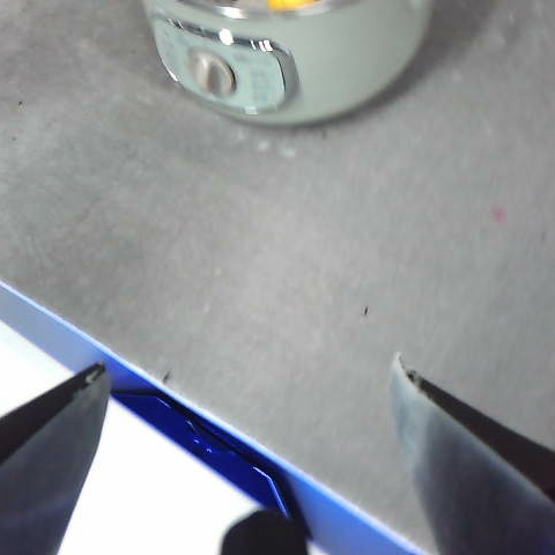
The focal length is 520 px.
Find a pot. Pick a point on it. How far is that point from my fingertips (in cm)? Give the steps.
Where the fingertips would meet: at (257, 376), depth ≈ 13.4 cm
Pot: at (341, 59), depth ≈ 37.7 cm
Forward = object depth − fingertip depth = 37.7 − 13.4 = 24.3 cm
Right of the fingertips ≈ 6.0 cm
Down from the fingertips ≈ -18.2 cm
Straight-line distance = √(forward² + right² + down²) = √(24.3² + 6.0² + (-18.2)²) = 30.9 cm
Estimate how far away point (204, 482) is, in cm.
37.5
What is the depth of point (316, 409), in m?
0.38
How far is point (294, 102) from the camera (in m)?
0.41
